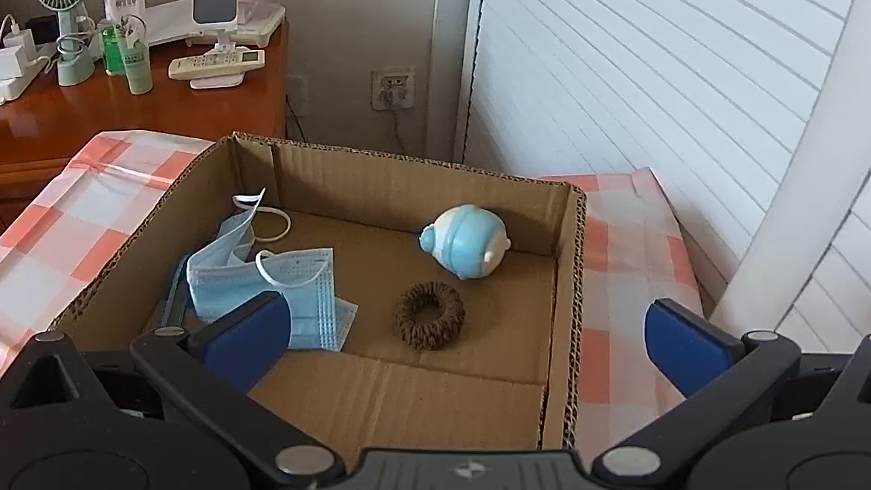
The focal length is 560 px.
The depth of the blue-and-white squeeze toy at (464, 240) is 13 inches.
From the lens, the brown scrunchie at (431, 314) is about 13 inches away.
